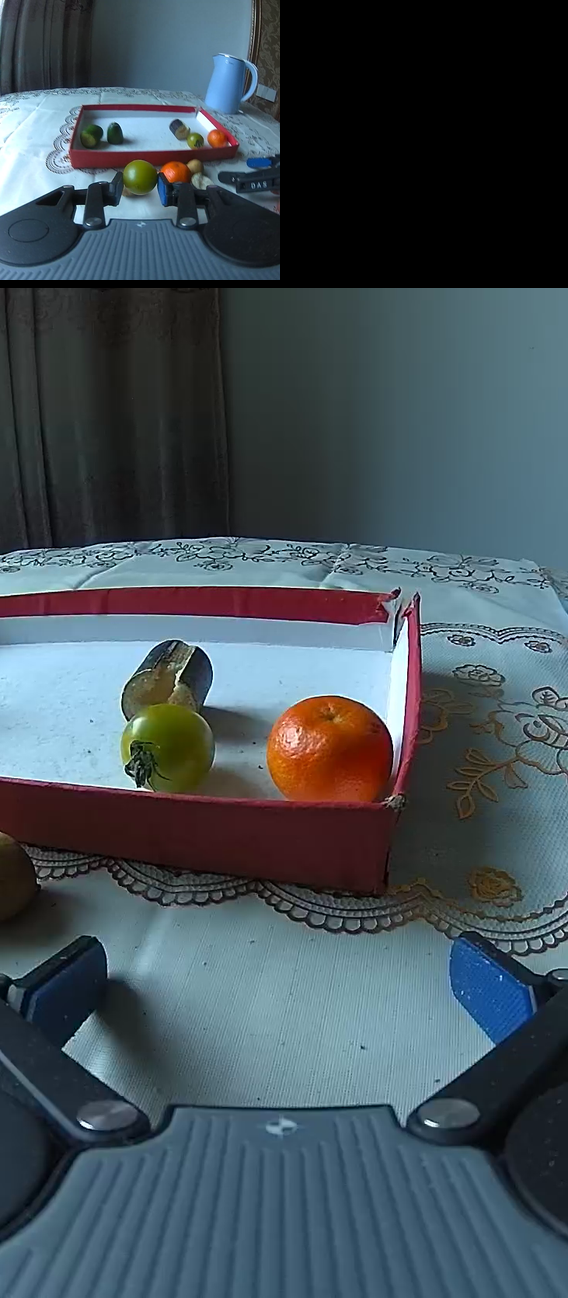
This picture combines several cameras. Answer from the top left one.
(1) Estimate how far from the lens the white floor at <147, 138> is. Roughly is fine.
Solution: It's 32 centimeters away.
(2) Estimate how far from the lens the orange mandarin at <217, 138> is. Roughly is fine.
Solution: It's 30 centimeters away.
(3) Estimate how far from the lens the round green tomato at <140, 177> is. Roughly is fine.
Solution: It's 13 centimeters away.
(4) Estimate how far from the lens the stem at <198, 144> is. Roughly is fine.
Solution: It's 29 centimeters away.
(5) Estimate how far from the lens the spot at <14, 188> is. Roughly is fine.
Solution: It's 17 centimeters away.
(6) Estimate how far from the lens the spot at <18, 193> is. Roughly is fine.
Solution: It's 16 centimeters away.
